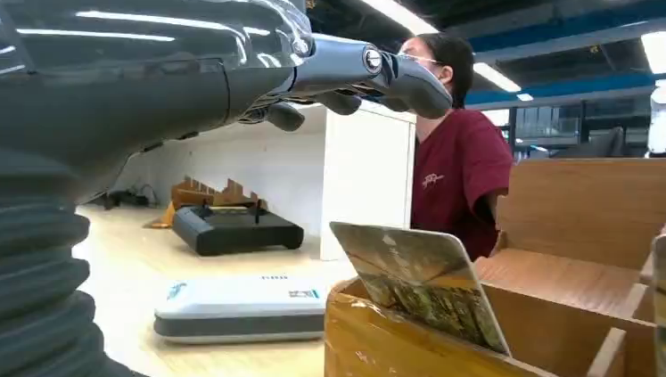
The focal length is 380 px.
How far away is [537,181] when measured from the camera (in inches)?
8.82

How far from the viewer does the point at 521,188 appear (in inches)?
9.10

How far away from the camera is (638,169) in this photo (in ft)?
0.613

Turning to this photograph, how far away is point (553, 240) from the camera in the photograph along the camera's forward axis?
216 mm

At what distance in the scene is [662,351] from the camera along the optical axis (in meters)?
0.079

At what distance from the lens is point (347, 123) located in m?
0.576

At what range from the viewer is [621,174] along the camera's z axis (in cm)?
19.2

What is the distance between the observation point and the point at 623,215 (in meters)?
0.191

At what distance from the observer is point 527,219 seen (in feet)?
0.746
